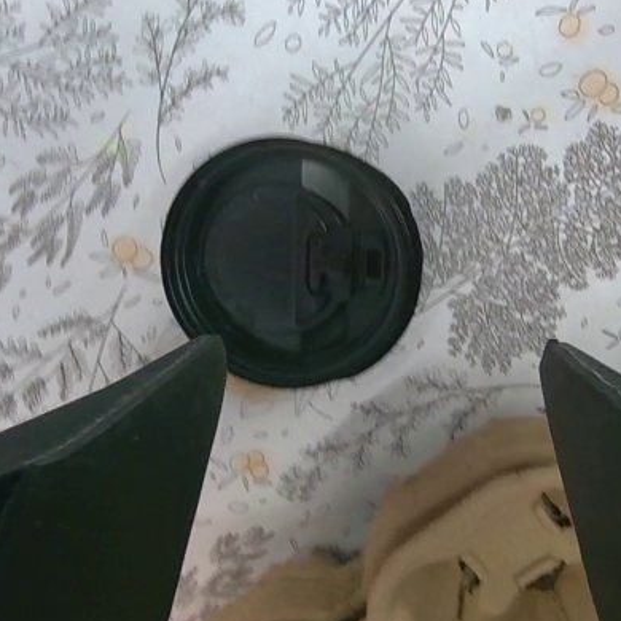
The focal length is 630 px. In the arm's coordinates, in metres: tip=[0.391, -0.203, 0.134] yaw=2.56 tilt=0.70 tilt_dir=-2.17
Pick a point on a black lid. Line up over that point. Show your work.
Black lid: pixel (293, 249)
Spot straight below the gripper: (383, 284)
Gap right in the image: about -0.034 m
Gap up in the image: about 0.012 m
Image right, in the arm's axes = (cos(yaw), sin(yaw)) = (cos(2.56), sin(2.56)) = (-0.836, 0.549)
Image up, in the arm's axes = (-sin(yaw), cos(yaw)) = (-0.549, -0.836)
Move = gap right * image right + gap up * image up = -0.034 * (-0.836, 0.549) + 0.012 * (-0.549, -0.836) = (0.022, -0.029) m
Target = tip + move = (0.391, -0.203) + (0.022, -0.029) = (0.413, -0.232) m
Distance to move = sqrt(0.022^2 + (-0.029)^2) = 0.036 m
Lined up before moving (within 0.02 m)? 0.036 >= 0.02, so no
